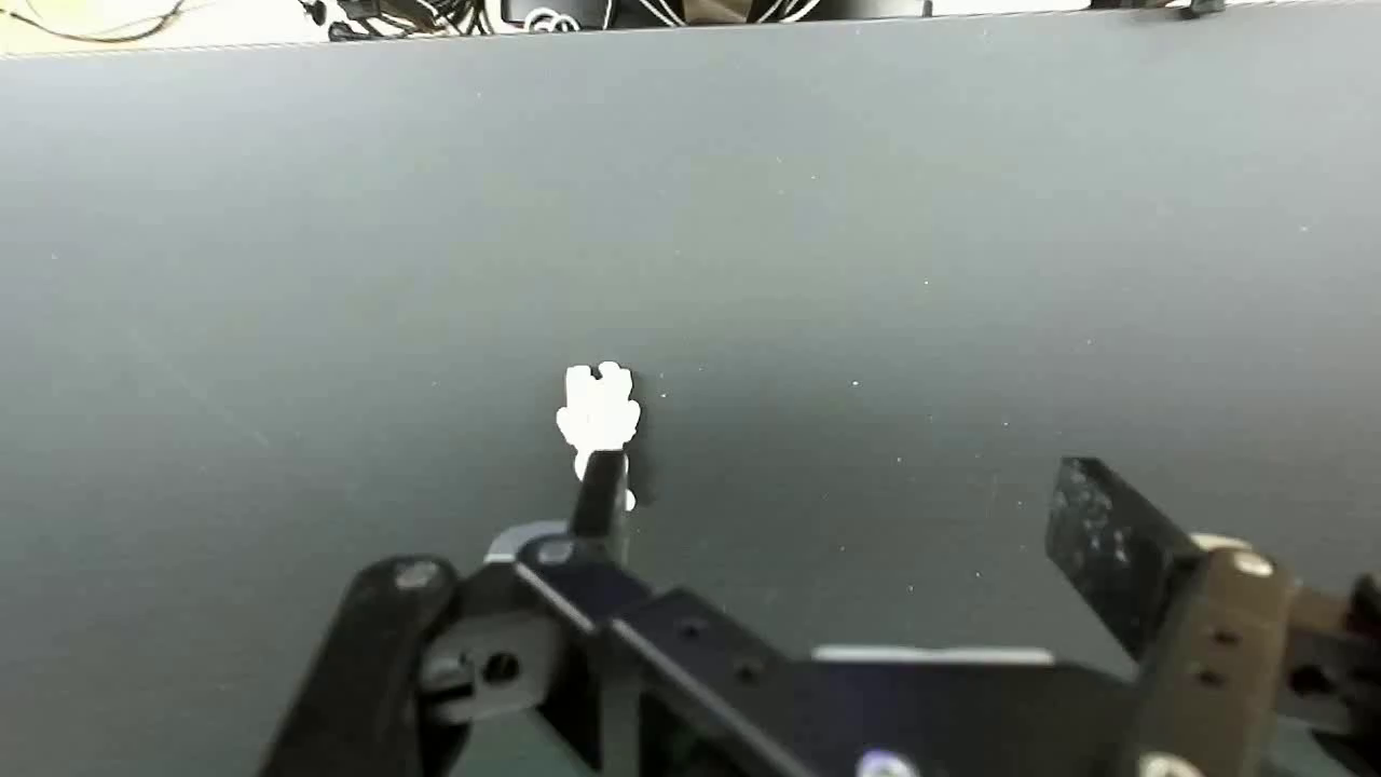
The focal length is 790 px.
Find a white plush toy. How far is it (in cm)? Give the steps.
Pixel: (597, 419)
Opposite edges: (559, 427), (639, 406)
Size in pixels = √((639 − 559)² + (427 − 406)²) = 83 px
Physical size ≈ 5.1 cm
Depth = focal length × physical size / size in pixels = 790 × 5.1 / 83 = 48.5 cm
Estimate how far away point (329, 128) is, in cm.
45.9
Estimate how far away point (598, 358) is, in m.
0.495
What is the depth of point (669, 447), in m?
0.512
